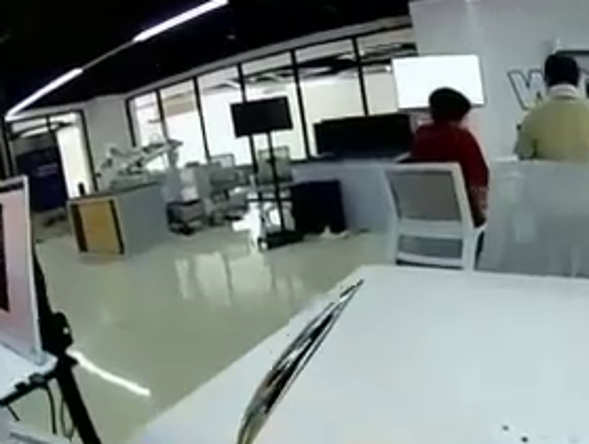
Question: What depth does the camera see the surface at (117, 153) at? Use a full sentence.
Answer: Measured from the camera, the surface at (117, 153) is 5.58 m away.

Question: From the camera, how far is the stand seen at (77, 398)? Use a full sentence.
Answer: The stand seen at (77, 398) sits 0.68 m from the camera.

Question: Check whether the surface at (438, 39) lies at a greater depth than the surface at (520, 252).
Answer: yes

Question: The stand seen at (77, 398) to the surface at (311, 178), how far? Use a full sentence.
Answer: The distance from the stand seen at (77, 398) to the surface at (311, 178) is 4.43 m.

